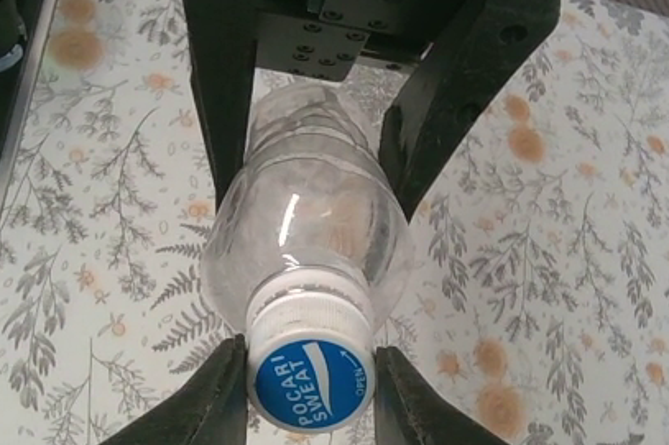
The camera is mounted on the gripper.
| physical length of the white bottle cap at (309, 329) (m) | 0.038 |
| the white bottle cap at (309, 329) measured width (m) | 0.027 |
